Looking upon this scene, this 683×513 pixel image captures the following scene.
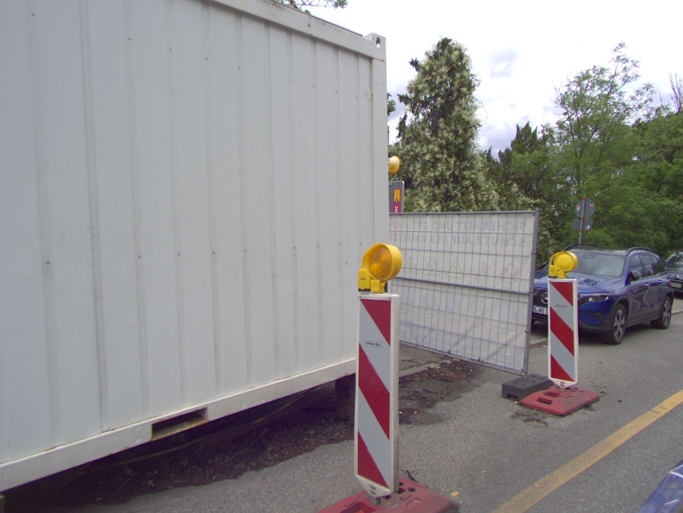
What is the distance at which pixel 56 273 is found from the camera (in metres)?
2.26

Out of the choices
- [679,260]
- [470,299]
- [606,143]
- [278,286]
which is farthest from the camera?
[606,143]

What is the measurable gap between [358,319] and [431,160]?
9.62 m

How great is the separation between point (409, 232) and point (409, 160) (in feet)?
33.5

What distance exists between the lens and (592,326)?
24.9 ft

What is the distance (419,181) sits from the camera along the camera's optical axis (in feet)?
52.8

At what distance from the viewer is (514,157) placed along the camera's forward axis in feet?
72.2

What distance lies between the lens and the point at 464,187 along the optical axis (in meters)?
14.9

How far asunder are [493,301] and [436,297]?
81 cm

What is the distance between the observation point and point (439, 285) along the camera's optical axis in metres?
5.94

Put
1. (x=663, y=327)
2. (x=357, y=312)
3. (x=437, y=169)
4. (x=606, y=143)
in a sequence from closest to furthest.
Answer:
(x=357, y=312)
(x=663, y=327)
(x=437, y=169)
(x=606, y=143)

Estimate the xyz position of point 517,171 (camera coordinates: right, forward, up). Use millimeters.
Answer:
(8409, 21290, 3880)

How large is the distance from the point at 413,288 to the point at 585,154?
15.8 meters

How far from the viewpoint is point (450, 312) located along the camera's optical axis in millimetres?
5814

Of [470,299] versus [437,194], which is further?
[437,194]

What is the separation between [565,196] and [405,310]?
16.2 metres

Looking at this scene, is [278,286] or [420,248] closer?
[278,286]

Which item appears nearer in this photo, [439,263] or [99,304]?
[99,304]

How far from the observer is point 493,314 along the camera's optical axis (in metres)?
5.37

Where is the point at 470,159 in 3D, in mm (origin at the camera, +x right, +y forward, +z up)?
(4443, 15318, 3203)

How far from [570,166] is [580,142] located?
1.46 meters

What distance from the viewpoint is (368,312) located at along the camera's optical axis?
6.87 m

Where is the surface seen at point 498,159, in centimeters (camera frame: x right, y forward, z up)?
(831, 2360, 491)
